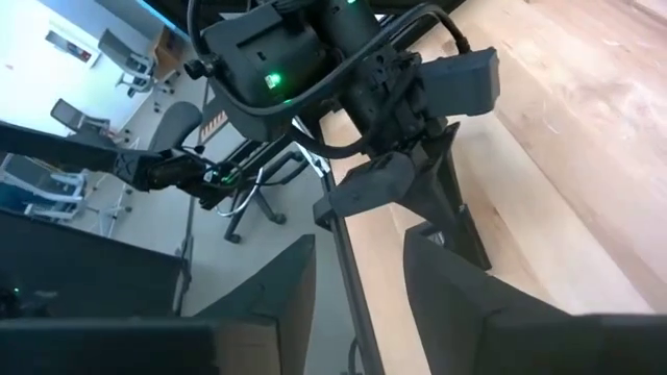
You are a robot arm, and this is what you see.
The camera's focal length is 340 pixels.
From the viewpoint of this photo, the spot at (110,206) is 144.0 inches away.
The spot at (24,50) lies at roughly 146.2 inches from the camera.
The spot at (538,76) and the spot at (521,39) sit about 2.2 inches from each other.
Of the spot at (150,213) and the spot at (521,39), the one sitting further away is the spot at (150,213).
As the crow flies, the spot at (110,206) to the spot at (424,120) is 165.9 inches.
